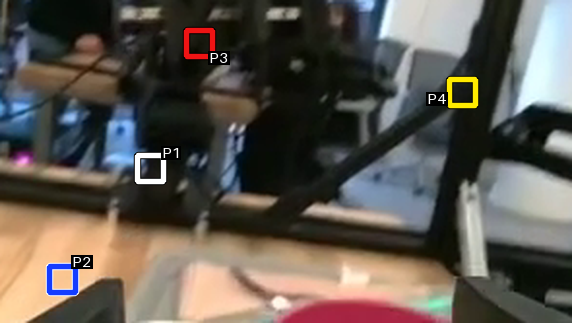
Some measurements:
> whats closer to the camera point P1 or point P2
That's point P2.
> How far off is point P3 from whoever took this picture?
Around 23.4in.
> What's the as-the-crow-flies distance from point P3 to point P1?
Best guess: 8.3in.
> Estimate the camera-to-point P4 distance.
Roughly 30.6in.
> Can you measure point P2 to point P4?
Somewhere around 19.9in.
